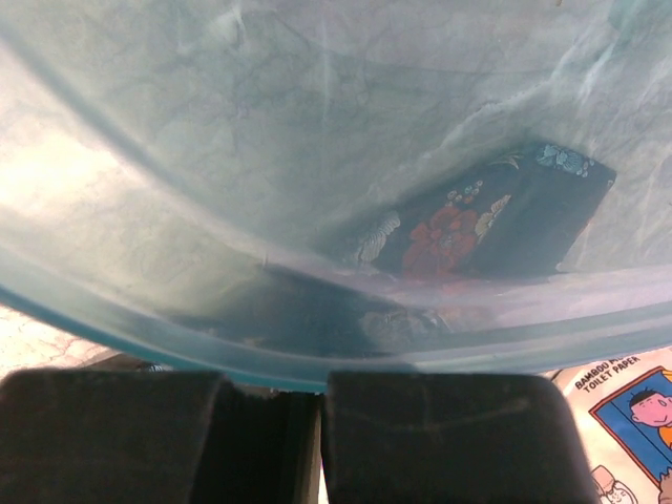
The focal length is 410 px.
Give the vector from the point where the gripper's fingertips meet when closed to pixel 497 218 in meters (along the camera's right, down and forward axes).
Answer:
(0.067, -0.031, 0.016)

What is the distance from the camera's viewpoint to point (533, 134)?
0.481ft

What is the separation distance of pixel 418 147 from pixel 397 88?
2.1 cm

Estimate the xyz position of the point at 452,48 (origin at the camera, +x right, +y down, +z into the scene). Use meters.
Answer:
(0.031, -0.058, 0.118)

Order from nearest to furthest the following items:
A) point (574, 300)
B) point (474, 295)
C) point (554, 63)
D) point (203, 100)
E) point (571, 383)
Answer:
point (203, 100) < point (554, 63) < point (474, 295) < point (574, 300) < point (571, 383)

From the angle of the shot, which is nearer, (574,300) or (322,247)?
(322,247)

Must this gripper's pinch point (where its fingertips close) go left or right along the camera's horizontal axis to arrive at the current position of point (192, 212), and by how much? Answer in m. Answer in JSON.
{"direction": "left", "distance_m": 0.039}

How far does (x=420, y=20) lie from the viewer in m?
0.110

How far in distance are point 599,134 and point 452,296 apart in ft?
0.283

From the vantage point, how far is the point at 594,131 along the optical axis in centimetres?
15.6

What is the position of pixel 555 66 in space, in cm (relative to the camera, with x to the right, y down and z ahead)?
(6.9, -6.0, 13.3)

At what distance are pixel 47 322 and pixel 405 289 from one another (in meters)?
0.126

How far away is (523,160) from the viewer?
152mm

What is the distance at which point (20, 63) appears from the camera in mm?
88

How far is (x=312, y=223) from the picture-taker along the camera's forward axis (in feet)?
0.452

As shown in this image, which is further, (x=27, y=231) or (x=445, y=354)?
(x=445, y=354)

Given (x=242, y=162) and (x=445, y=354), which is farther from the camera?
(x=445, y=354)

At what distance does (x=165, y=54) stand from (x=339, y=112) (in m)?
0.047

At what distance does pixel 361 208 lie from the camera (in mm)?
141

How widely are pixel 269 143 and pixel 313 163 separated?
15 mm

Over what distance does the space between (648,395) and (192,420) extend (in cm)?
28.9

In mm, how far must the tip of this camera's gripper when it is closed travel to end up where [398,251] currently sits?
34

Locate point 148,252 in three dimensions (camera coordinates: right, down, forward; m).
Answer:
(-0.059, 0.001, 0.124)

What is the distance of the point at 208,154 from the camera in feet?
0.370

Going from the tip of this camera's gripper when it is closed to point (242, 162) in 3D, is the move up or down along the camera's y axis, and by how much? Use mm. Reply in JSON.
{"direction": "up", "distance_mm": 43}

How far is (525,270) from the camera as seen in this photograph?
0.626 feet

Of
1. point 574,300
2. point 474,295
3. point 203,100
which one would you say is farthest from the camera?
point 574,300
